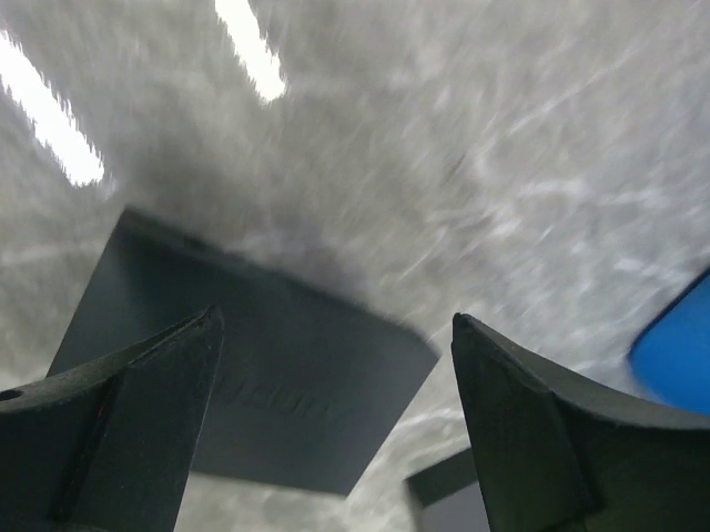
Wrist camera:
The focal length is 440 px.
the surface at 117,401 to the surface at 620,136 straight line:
27.2 centimetres
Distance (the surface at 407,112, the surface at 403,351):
11.2 centimetres
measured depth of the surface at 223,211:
18.3 centimetres
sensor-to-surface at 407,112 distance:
19.5 centimetres
